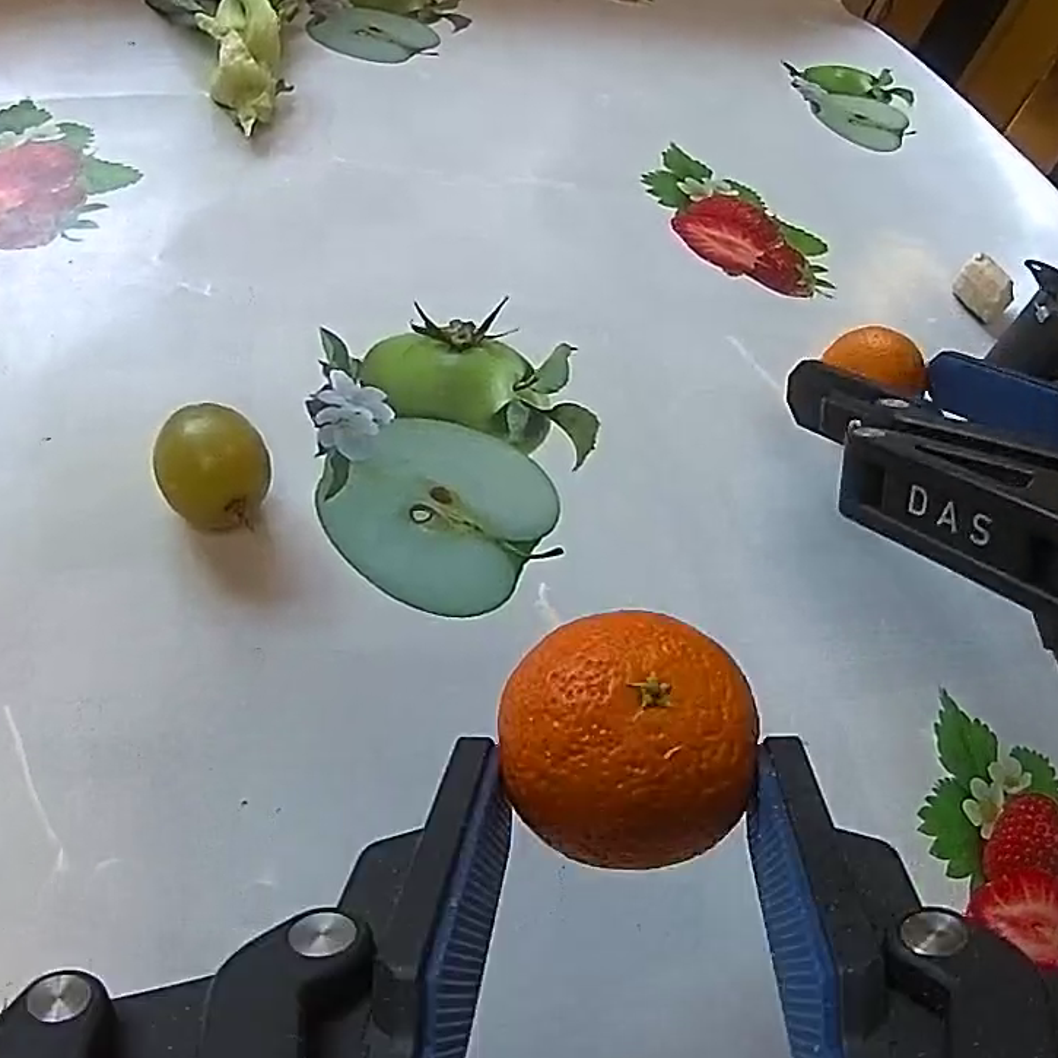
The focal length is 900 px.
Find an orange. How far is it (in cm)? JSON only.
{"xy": [625, 723], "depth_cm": 10.7}
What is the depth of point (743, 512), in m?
0.249
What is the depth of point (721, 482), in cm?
25.3
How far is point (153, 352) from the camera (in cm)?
20.9
